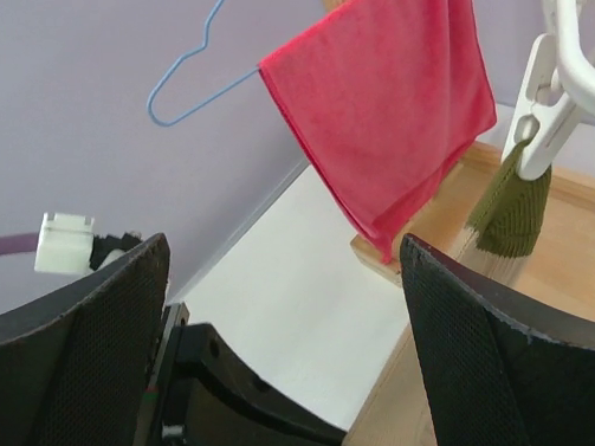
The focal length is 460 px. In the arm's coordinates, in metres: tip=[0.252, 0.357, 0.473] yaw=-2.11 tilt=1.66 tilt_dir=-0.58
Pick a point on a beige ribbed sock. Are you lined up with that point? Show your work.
Beige ribbed sock: at (390, 431)
Spot straight below the gripper: below the picture
Offset right in the picture: about -0.002 m
Offset up in the picture: about -0.019 m (measured in the arm's xy plane; from this camera angle, the point appears above the landing spot)
Picture right, in the arm's axes = (cos(yaw), sin(yaw)) = (cos(-2.11), sin(-2.11)) = (-0.513, -0.858)
Picture up, in the arm's axes = (-sin(yaw), cos(yaw)) = (0.858, -0.513)
Move = offset right * picture right + offset up * picture up = -0.002 * (-0.513, -0.858) + (-0.019) * (0.858, -0.513) = (-0.015, 0.011) m
Target = tip + move = (0.252, 0.357) + (-0.015, 0.011) = (0.237, 0.368) m
Distance to move = sqrt((-0.015)^2 + 0.011^2) = 0.019 m
Lined up (within 0.02 m)? 0.019 < 0.02, so yes
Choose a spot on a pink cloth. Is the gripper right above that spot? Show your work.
Pink cloth: at (380, 91)
Spot straight below the gripper: below the picture
Offset right in the picture: about 0.032 m
Offset up in the picture: about 0.337 m
Picture right, in the arm's axes = (cos(yaw), sin(yaw)) = (cos(-2.11), sin(-2.11)) = (-0.513, -0.858)
Picture up, in the arm's axes = (-sin(yaw), cos(yaw)) = (0.858, -0.513)
Move = offset right * picture right + offset up * picture up = 0.032 * (-0.513, -0.858) + 0.337 * (0.858, -0.513) = (0.273, -0.200) m
Target = tip + move = (0.252, 0.357) + (0.273, -0.200) = (0.525, 0.157) m
Distance to move = sqrt(0.273^2 + (-0.200)^2) = 0.338 m
Lined up (within 0.02 m)? 0.338 >= 0.02, so no
